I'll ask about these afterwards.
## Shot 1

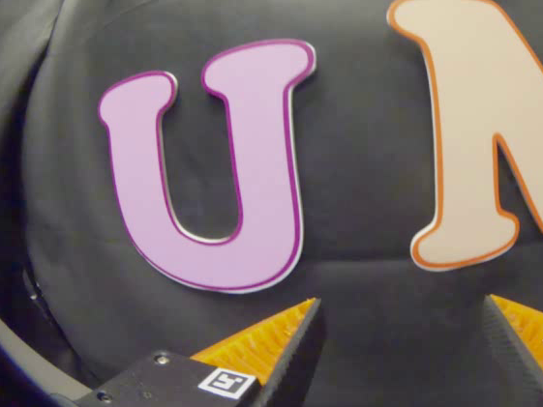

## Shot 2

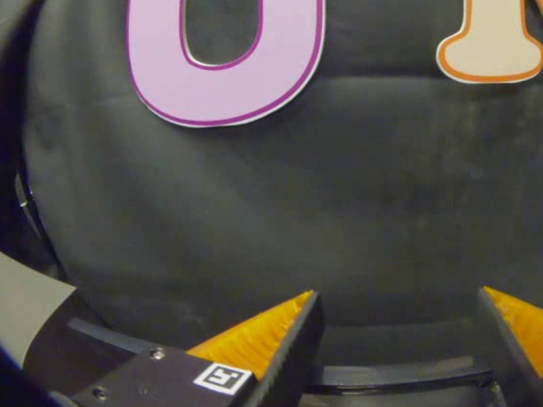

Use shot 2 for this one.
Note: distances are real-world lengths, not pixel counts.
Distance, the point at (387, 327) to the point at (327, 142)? ~313 millimetres
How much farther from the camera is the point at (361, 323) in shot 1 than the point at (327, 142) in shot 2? 50 millimetres
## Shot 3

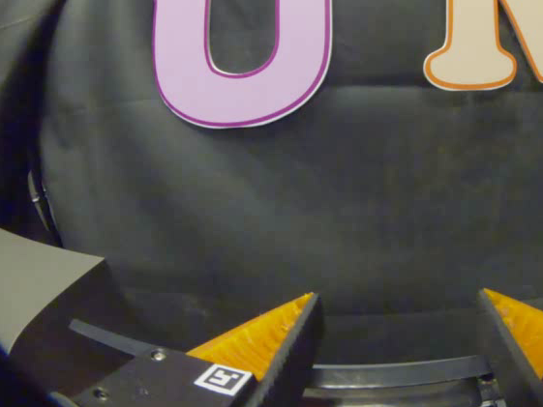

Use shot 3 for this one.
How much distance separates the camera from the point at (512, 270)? ~304 millimetres
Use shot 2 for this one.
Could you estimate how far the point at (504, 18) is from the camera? ~184 millimetres
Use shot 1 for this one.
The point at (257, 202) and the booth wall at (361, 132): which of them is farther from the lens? the point at (257, 202)
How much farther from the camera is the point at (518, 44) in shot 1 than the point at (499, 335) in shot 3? 143 millimetres
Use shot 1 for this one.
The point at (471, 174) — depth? ~280 millimetres
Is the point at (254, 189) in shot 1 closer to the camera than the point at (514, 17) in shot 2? no
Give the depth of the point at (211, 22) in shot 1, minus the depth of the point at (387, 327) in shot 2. -66 millimetres
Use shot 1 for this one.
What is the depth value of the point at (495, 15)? ~233 millimetres
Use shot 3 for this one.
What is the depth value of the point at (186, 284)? ~452 millimetres
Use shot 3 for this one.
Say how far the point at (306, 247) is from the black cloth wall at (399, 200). ~125 millimetres
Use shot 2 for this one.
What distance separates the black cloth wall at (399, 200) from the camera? ~316 millimetres
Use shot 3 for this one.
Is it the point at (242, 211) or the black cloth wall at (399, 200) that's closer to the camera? the black cloth wall at (399, 200)
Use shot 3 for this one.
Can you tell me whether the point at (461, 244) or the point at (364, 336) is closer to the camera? the point at (461, 244)
